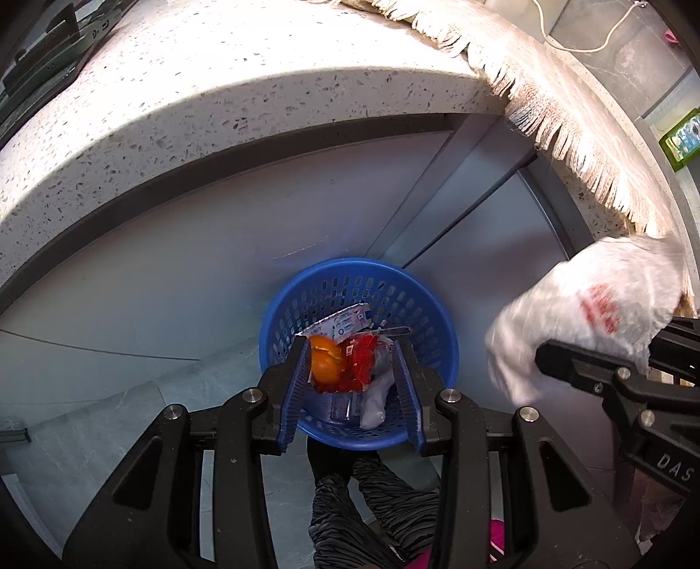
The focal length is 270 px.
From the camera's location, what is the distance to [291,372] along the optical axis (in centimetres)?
8.8

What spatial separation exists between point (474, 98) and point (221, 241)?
19.8cm

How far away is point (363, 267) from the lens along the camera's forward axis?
38.5 centimetres

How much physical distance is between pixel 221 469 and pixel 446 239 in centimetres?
34.0

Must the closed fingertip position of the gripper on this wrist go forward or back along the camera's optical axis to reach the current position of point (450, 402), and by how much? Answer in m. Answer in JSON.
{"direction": "back", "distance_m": 0.059}

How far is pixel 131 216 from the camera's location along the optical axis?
0.10m

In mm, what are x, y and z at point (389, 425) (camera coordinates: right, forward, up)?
(54, 338, -209)

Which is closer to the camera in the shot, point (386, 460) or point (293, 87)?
point (293, 87)

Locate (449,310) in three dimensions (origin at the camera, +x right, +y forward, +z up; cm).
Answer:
(14.6, 38.1, -5.0)

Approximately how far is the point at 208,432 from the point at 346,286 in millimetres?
364

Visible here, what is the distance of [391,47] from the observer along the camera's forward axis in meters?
0.09

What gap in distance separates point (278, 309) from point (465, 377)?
1.010 feet

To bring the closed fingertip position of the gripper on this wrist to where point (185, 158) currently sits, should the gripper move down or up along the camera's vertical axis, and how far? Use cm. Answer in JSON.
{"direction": "up", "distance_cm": 8.0}

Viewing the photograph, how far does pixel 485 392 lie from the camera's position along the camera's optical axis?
0.35 meters

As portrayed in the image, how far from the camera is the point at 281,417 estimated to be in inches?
2.75

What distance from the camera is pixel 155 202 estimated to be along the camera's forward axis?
0.359 feet

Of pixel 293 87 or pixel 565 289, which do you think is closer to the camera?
pixel 293 87

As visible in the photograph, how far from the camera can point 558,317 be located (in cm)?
9.7

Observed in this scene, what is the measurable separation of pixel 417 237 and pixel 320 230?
18.0 cm

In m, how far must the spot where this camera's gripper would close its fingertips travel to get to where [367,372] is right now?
0.34

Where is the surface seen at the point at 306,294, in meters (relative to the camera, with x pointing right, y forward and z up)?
(-0.064, 0.383, -0.025)

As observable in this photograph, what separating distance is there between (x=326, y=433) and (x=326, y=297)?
0.716ft

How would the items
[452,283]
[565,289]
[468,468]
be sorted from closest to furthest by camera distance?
1. [468,468]
2. [565,289]
3. [452,283]

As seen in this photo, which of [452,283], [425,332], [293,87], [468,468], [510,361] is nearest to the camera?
[468,468]

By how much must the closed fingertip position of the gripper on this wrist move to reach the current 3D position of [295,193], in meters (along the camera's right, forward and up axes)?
(-0.039, 0.050, 0.093)

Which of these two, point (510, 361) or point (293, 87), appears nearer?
point (293, 87)

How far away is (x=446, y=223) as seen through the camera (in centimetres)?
32.0
